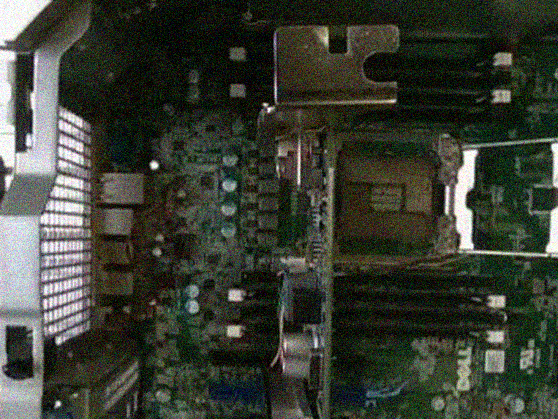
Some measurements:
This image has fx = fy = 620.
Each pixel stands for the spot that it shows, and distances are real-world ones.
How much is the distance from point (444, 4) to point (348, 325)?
178mm

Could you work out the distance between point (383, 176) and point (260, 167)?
71mm

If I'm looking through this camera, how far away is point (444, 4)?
323mm

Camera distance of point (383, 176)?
367mm

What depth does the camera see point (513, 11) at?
329mm

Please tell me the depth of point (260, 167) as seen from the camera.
364mm

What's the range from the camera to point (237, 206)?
366mm

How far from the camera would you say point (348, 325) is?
363mm

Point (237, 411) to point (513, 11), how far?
263mm

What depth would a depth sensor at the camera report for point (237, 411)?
362mm

